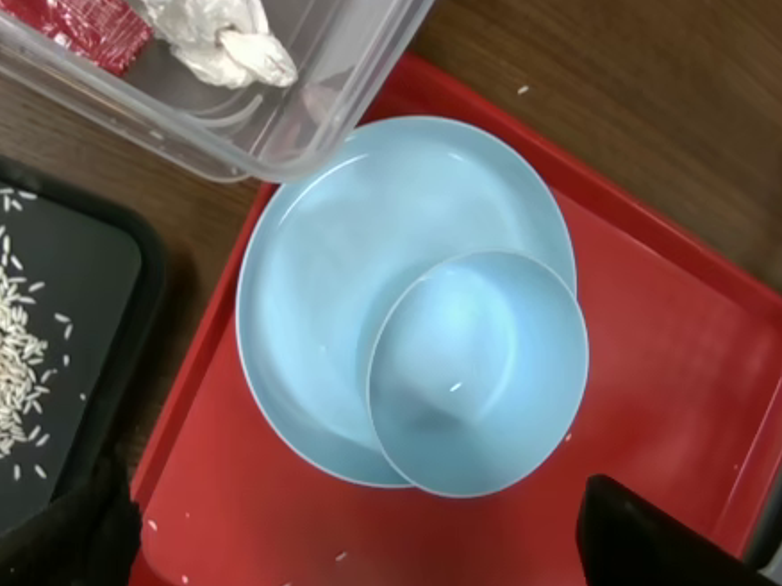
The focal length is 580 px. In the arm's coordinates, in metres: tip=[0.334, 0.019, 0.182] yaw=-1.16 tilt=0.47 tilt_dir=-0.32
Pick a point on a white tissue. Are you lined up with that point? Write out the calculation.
White tissue: at (204, 11)
Where the gripper would land: (226, 327)
Gap right in the picture ≈ -0.011 m
Gap up in the picture ≈ 0.127 m
Picture right, in the arm's axes = (cos(yaw), sin(yaw)) = (cos(-1.16), sin(-1.16)) = (0.399, -0.917)
Picture up, in the arm's axes = (-sin(yaw), cos(yaw)) = (0.917, 0.399)
Move = gap right · picture right + gap up · picture up = -0.011 · (0.399, -0.917) + 0.127 · (0.917, 0.399) = (0.112, 0.061) m
Goal = tip + move = (0.334, 0.019) + (0.112, 0.061) = (0.446, 0.080) m
Distance to move = √(0.112² + 0.061²) = 0.128 m
Lined up (within 0.02 m)? 0.128 ≥ 0.02, so no
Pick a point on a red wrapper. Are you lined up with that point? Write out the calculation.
Red wrapper: at (68, 6)
Where the gripper would land: (226, 327)
Gap right in the picture ≈ -0.059 m
Gap up in the picture ≈ 0.125 m
Picture right, in the arm's axes = (cos(yaw), sin(yaw)) = (cos(-1.16), sin(-1.16)) = (0.399, -0.917)
Picture up, in the arm's axes = (-sin(yaw), cos(yaw)) = (0.917, 0.399)
Move = gap right · picture right + gap up · picture up = -0.059 · (0.399, -0.917) + 0.125 · (0.917, 0.399) = (0.091, 0.104) m
Goal = tip + move = (0.334, 0.019) + (0.091, 0.104) = (0.425, 0.123) m
Distance to move = √(0.091² + 0.104²) = 0.138 m
Lined up (within 0.02 m)? 0.138 ≥ 0.02, so no
